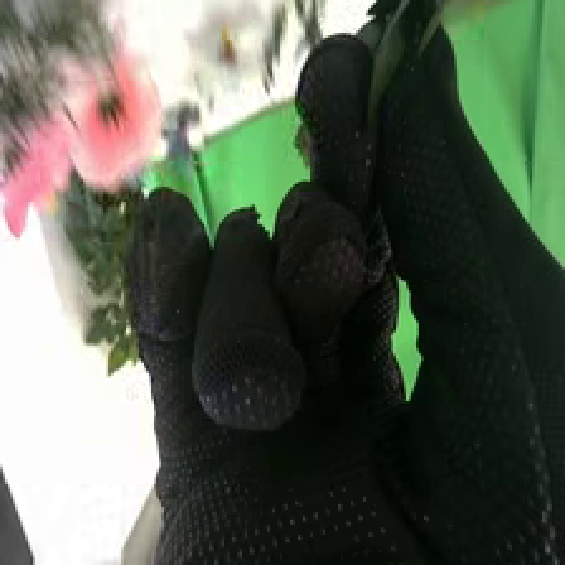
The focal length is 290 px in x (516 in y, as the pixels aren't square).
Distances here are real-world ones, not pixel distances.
Point [518, 155] and point [525, 104] are 10.7 centimeters apart.
From where the picture was taken, point [518, 155] is about 108.5 centimeters away.
Straight-line distance, point [551, 182] to point [472, 61]: 40.1 centimeters.
The distance from the camera to point [525, 104] comes out to 107.3 centimeters.
The range from the camera to point [520, 182] is 108.5 centimeters.
Point [551, 182] is at a depth of 107.4 centimeters.
